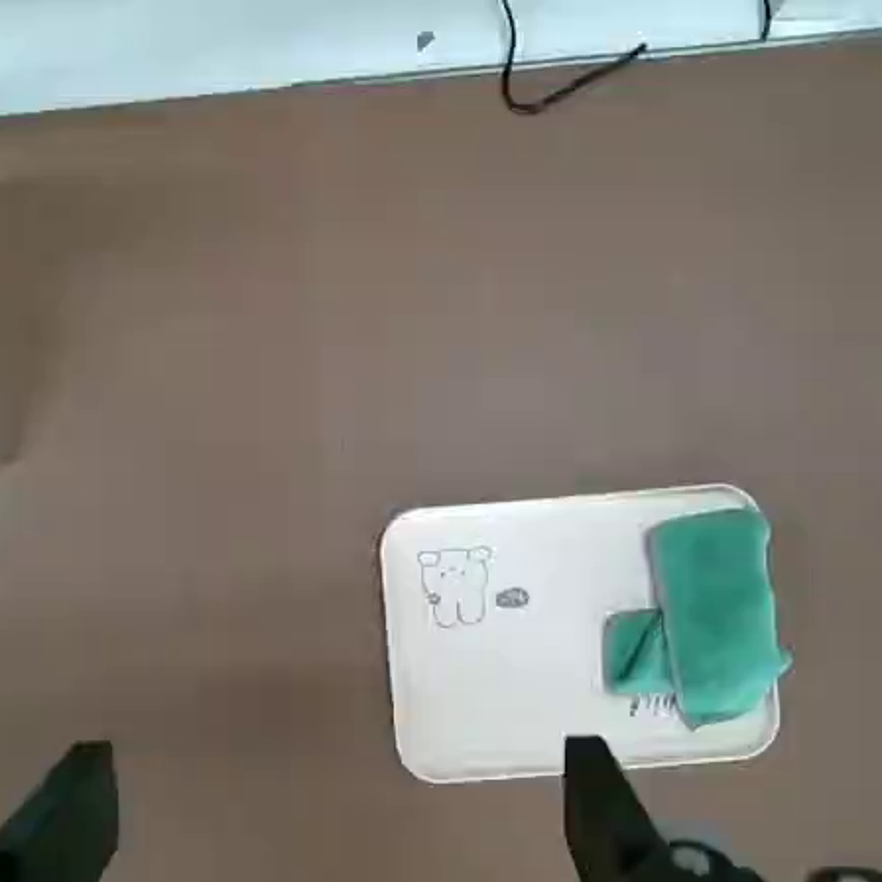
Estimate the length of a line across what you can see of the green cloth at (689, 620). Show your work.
Actual span ~ 16.1 cm
Endpoints: (674, 520), (706, 722)
Span in the image = sqrt((706 - 674)**2 + (722 - 520)**2) = 205 px
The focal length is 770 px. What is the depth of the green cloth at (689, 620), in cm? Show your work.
Depth = focal length * actual span / span in the image = 770 * 16.1 / 205 = 60.5 cm
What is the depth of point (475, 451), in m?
0.62
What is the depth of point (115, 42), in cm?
64.4
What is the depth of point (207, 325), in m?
0.63
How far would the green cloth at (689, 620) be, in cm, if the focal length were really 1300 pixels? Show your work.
Depth = focal length * actual span / span in the image = 1300 * 16.1 / 205 = 102.1 cm
